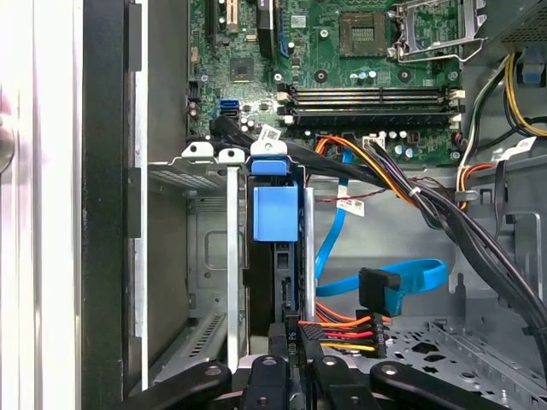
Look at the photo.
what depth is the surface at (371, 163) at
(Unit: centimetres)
25.0 centimetres

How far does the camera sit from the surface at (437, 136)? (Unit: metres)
0.301 metres

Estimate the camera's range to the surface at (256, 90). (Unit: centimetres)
30.5 centimetres

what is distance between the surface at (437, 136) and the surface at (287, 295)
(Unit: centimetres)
22.1 centimetres

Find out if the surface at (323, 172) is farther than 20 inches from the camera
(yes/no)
no

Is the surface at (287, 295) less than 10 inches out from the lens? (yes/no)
yes

